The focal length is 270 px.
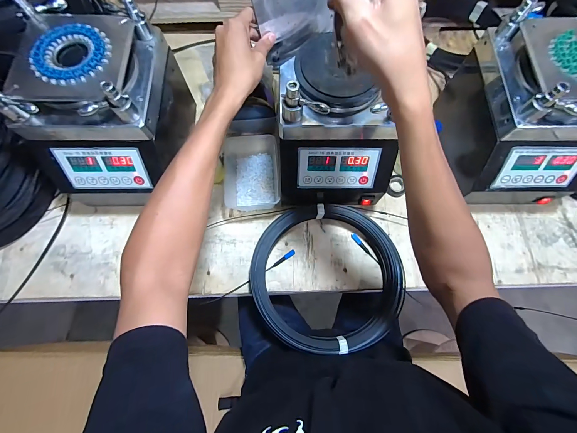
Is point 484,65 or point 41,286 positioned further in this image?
point 41,286

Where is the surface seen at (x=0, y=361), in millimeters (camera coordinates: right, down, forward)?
(-732, 370, 703)

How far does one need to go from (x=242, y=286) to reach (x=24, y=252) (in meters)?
0.50

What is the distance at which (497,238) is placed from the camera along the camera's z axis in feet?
2.05

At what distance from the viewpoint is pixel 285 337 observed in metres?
0.52

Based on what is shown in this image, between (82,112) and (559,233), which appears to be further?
(559,233)

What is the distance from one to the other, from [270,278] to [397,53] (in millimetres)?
485

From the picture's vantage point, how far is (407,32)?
0.706 feet

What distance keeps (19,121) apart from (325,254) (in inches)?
23.41

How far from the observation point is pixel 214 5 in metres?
0.90

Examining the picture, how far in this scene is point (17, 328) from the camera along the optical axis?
46.24 inches

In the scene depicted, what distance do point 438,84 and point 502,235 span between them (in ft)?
1.46

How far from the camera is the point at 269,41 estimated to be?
1.378ft

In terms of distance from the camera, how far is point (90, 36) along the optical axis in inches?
17.34

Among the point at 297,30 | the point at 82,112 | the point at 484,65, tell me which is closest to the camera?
the point at 82,112

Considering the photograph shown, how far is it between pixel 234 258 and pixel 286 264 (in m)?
0.12

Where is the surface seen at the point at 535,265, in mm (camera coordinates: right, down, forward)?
(569, 113, 605)

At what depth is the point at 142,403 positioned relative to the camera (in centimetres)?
21.7

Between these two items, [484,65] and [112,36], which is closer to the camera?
[112,36]

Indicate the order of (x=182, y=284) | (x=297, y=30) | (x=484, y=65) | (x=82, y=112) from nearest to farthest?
(x=182, y=284)
(x=82, y=112)
(x=297, y=30)
(x=484, y=65)

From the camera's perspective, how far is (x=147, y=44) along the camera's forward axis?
48.4cm

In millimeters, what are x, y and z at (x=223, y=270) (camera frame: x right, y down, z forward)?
(-144, 121, 606)

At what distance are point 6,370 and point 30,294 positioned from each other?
312 millimetres
